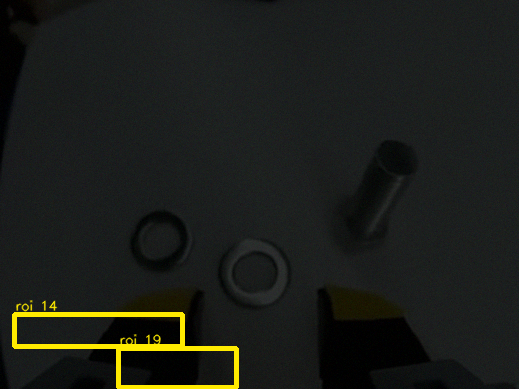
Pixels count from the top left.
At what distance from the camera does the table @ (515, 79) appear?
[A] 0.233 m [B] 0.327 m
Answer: A
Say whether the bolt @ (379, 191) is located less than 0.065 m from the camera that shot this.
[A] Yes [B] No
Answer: B
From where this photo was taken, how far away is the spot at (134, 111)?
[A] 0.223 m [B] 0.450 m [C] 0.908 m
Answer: A
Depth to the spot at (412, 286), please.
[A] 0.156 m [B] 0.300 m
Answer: A
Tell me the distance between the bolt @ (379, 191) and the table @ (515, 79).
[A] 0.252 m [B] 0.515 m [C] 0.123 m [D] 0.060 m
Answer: A
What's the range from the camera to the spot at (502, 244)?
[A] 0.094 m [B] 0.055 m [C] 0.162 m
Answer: C
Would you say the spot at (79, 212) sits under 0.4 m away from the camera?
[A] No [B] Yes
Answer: B
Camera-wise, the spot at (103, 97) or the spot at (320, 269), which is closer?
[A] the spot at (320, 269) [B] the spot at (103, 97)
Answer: A
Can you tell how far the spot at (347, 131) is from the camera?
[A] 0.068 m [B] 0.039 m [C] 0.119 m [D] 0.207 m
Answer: D
